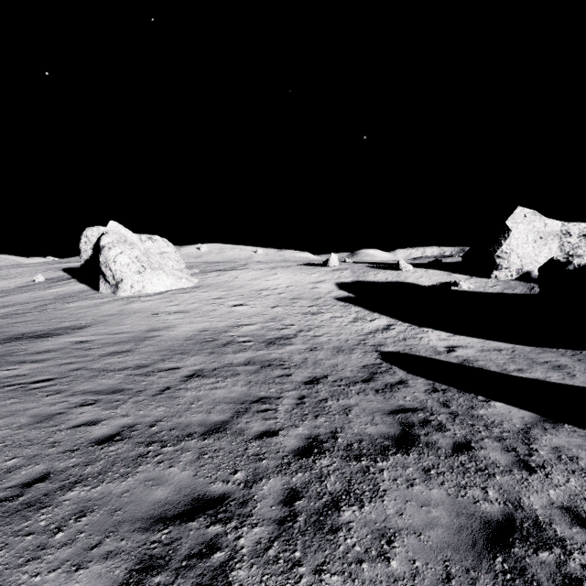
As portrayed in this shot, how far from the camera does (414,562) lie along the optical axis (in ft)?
11.3

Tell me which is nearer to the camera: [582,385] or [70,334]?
[582,385]

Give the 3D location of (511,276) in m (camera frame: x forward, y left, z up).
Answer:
(30.94, -23.06, 1.79)

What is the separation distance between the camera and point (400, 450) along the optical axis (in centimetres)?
593

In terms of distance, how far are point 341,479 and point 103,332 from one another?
1546 centimetres

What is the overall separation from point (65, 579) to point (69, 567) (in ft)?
0.49

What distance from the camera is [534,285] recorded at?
2888 cm

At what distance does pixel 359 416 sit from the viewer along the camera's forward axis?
7.54 m

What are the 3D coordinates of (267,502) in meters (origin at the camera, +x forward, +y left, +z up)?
(4.37, 0.38, -3.12)

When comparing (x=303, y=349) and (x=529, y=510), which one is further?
(x=303, y=349)

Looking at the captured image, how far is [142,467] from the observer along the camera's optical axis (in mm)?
5109

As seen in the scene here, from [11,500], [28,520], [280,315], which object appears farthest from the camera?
[280,315]

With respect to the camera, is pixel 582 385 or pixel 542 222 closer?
pixel 582 385

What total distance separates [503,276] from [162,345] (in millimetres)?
33606

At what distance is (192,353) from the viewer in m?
12.7

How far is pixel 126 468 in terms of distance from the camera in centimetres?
508

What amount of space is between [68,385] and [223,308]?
13960mm

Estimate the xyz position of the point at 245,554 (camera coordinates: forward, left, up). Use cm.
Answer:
(349, 56, -312)

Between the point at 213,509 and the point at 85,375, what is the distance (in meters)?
8.09

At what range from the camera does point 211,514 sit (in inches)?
161

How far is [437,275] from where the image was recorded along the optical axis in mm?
34000

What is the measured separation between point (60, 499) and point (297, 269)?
115ft

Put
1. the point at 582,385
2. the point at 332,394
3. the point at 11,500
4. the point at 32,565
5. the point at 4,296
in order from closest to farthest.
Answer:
the point at 32,565 < the point at 11,500 < the point at 332,394 < the point at 582,385 < the point at 4,296
